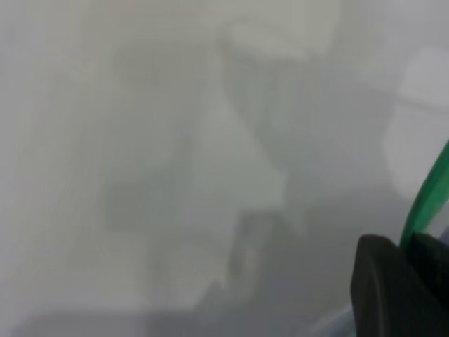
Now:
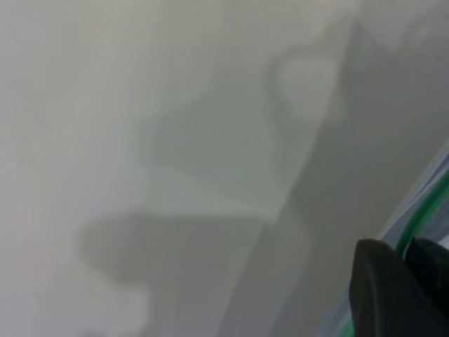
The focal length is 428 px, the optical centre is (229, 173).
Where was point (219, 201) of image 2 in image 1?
[96, 300]
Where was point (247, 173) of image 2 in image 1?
[131, 269]
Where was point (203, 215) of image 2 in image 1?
[76, 315]
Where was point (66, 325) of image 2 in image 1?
out of view
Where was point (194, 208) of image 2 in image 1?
[66, 308]
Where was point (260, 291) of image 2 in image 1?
out of view
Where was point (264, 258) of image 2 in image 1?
out of view
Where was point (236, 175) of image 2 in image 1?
[119, 271]
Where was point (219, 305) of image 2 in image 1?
out of view
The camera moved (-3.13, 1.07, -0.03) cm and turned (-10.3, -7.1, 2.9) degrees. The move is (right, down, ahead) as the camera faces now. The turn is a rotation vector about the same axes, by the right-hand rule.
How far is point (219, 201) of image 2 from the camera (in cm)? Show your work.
In image 1: (96, 300)
Lens distortion: small
With the camera's turn undone = (96, 300) rotated by (10.3, 7.1, -2.9) degrees = (160, 222)
Shift in x = 160 - 219 = -59 px
Pixels from centre = 160 - 229 = -69 px
Depth = (focal length · move right - pixels from centre · move ahead) / shift = (428 · (-3.13) - (-69) · (-0.03)) / (-59) = (-1339.64 - 2.07) / (-59) = -1341.71 / (-59) = 22.7 cm
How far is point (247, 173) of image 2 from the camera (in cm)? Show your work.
In image 1: (131, 269)
Lens distortion: small
With the camera's turn undone = (131, 269) rotated by (10.3, 7.1, -2.9) degrees = (190, 193)
Shift in x = 190 - 247 = -57 px
Pixels from centre = 190 - 229 = -39 px
Depth = (focal length · move right - pixels from centre · move ahead) / shift = (428 · (-3.13) - (-39) · (-0.03)) / (-57) = (-1339.64 - 1.17) / (-57) = -1340.81 / (-57) = 23.5 cm
